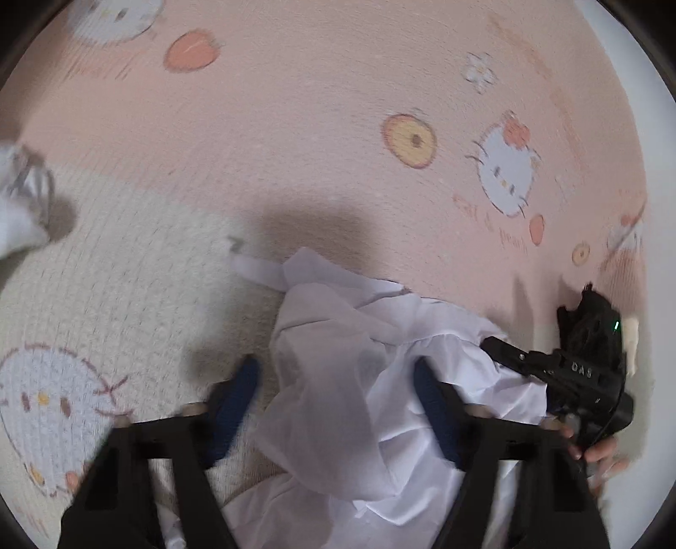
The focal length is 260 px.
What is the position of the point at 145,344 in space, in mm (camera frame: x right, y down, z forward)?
(-105, 31, 115)

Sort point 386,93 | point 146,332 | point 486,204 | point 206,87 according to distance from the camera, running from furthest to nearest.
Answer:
point 486,204, point 386,93, point 206,87, point 146,332

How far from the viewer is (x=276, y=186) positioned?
186mm

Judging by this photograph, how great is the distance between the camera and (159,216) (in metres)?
0.137

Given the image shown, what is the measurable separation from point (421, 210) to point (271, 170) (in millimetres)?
152

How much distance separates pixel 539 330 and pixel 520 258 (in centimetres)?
11.9

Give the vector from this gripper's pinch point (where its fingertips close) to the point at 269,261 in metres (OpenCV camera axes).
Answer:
(-0.041, -0.052, 0.033)

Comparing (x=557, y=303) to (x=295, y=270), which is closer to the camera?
(x=295, y=270)

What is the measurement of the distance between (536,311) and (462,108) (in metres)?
0.318

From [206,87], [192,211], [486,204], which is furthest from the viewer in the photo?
[486,204]

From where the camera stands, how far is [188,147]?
0.161 metres

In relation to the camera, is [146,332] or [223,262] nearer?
[146,332]

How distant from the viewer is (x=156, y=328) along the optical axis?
0.121 m

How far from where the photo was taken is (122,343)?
4.27 inches

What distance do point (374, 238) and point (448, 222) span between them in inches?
4.41

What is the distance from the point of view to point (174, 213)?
142mm

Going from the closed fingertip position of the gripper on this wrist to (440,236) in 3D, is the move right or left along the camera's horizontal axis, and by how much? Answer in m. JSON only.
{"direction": "right", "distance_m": 0.110}

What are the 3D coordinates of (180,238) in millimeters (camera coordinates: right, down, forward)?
(-96, -31, 141)

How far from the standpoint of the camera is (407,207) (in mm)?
240

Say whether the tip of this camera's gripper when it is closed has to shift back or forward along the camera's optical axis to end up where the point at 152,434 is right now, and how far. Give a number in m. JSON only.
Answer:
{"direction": "back", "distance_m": 0.076}

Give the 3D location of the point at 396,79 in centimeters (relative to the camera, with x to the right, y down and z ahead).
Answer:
(6.6, -22.4, 20.7)

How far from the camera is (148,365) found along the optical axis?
11.3cm

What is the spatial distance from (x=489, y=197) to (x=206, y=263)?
35.5 cm

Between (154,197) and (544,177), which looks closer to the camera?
(154,197)

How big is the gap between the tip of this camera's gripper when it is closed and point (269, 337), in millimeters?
43

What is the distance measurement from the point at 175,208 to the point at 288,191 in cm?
8.6

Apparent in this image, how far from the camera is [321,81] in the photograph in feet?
0.674
